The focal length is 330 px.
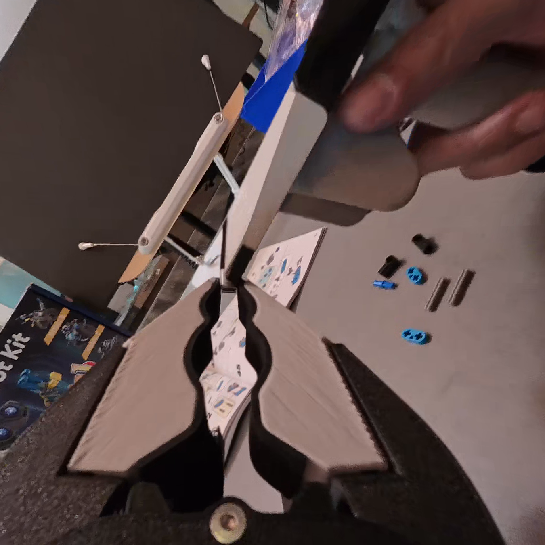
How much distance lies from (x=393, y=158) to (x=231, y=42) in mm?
449

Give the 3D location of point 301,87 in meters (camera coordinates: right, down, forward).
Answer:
(0.007, -0.055, 0.110)

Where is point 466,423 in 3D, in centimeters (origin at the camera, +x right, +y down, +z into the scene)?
(9.2, 7.5, 16.2)

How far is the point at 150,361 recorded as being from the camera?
0.271 ft

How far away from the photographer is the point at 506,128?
0.481 ft

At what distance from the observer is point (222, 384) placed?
0.322 metres

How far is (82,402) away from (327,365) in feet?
0.205

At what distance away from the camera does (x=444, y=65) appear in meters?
0.120

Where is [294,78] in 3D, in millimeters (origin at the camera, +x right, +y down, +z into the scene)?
(5, -58, 111)

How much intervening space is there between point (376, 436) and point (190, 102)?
1.614 ft

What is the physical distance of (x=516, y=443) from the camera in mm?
145

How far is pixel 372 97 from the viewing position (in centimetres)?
11.7

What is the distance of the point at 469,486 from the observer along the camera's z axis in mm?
61

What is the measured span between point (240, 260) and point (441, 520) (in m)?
0.094

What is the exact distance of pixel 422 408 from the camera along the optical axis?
181mm

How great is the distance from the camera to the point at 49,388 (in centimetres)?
35.2
